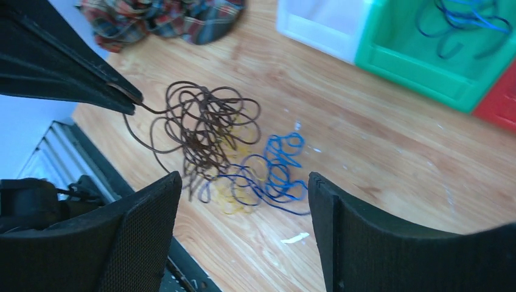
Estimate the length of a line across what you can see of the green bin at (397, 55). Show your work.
Physical span: about 11.9 cm
Edges: (366, 24), (497, 75)
Span in pixels = sqrt((497 - 366)^2 + (75 - 24)^2) = 141 px
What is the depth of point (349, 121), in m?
0.310
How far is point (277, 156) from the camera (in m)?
0.339
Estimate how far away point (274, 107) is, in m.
0.359
